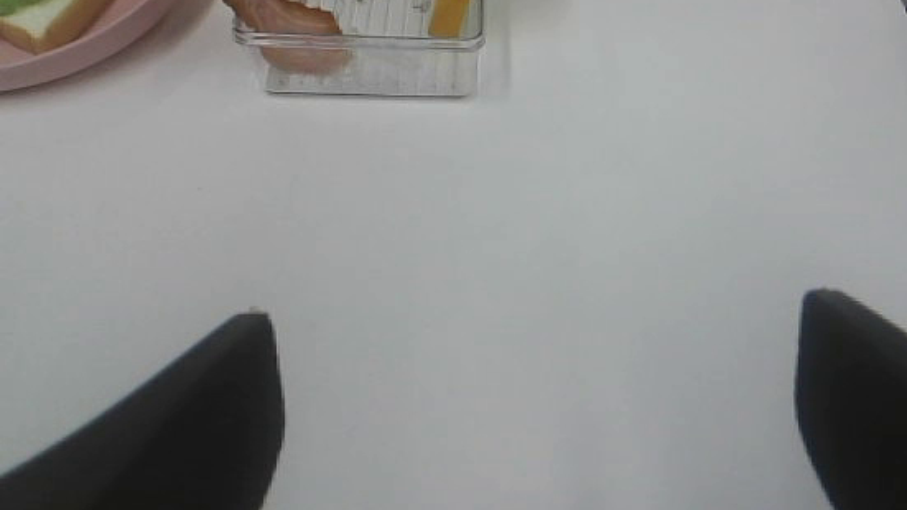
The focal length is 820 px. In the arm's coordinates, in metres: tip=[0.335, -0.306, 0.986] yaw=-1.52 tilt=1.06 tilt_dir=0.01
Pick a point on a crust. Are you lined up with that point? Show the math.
Crust: pixel (74, 18)
Going straight down, the gripper lands: below the image
Error right in the image ≈ -0.235 m
Error up in the image ≈ 0.308 m
Image right, in the arm's axes = (cos(yaw), sin(yaw)) = (cos(-1.52), sin(-1.52)) = (0.051, -0.999)
Image up, in the arm's axes = (-sin(yaw), cos(yaw)) = (0.999, 0.051)
Move = error right · image right + error up · image up = -0.235 · (0.051, -0.999) + 0.308 · (0.999, 0.051) = (0.296, 0.250) m
Target = tip + move = (0.335, -0.306) + (0.296, 0.250) = (0.631, -0.056) m
Distance to move = √(0.296² + 0.250²) = 0.387 m
Lined up (within 0.02 m)? 0.387 ≥ 0.02, so no
